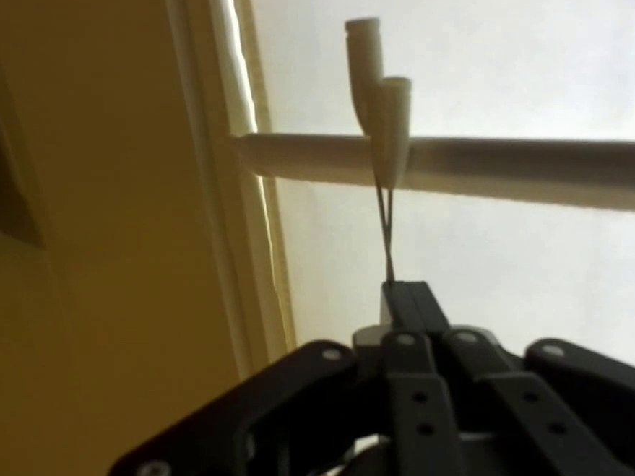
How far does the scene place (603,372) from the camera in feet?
0.36

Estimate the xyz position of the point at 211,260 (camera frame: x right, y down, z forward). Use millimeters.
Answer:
(-48, 10, 238)

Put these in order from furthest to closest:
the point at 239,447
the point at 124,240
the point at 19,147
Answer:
1. the point at 19,147
2. the point at 124,240
3. the point at 239,447

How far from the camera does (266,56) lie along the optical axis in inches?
7.97

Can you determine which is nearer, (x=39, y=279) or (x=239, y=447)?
(x=239, y=447)

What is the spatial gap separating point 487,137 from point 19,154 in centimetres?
32.8

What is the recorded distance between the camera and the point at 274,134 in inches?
7.84

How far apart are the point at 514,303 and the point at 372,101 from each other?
0.08 meters

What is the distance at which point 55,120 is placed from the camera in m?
0.27

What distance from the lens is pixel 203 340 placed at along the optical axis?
0.27 meters

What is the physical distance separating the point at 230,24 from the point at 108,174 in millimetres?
110

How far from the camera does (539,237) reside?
164 millimetres

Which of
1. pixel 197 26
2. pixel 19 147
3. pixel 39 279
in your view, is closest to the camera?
pixel 197 26

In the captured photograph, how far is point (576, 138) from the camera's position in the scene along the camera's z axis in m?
0.15

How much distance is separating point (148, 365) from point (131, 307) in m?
0.04

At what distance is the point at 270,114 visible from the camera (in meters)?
0.21

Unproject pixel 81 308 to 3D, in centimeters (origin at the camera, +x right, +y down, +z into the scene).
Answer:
(-16.0, 4.8, 35.7)

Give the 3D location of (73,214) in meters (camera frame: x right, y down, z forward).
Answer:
(-0.140, -0.014, 0.303)

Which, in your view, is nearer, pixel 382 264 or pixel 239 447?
pixel 239 447

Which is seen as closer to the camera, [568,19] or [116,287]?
[568,19]

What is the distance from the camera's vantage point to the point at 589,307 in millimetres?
166

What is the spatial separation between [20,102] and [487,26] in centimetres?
24.5

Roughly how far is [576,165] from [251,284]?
14.2cm
